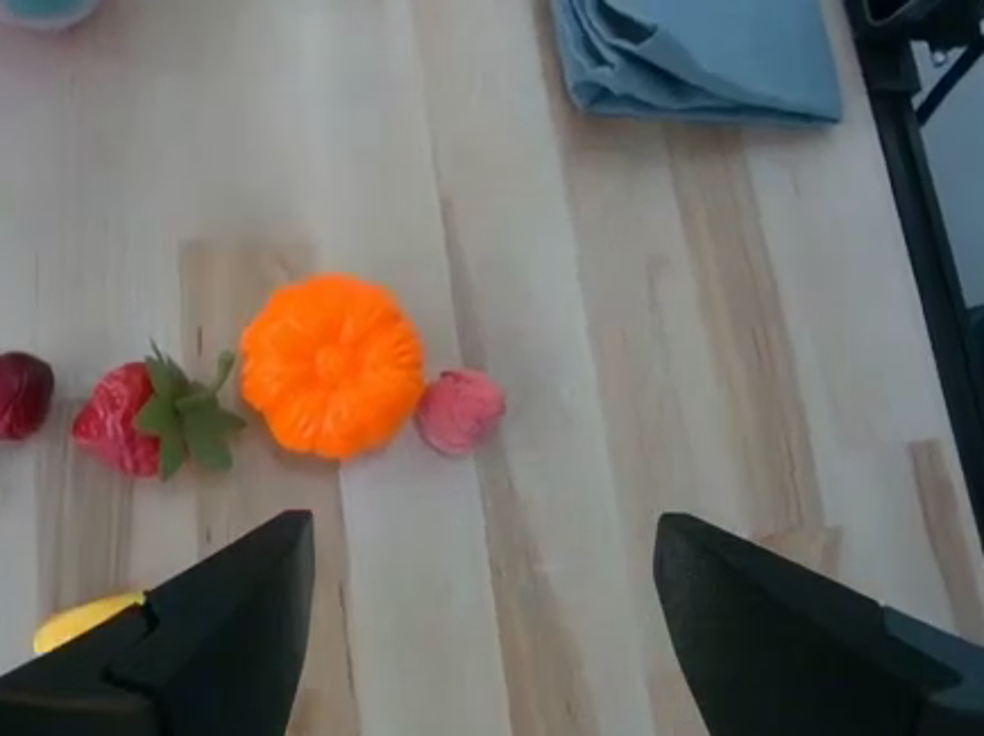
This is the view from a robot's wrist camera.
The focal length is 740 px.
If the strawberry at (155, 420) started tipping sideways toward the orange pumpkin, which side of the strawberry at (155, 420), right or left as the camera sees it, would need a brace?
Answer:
right
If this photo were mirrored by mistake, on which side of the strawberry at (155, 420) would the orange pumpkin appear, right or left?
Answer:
left
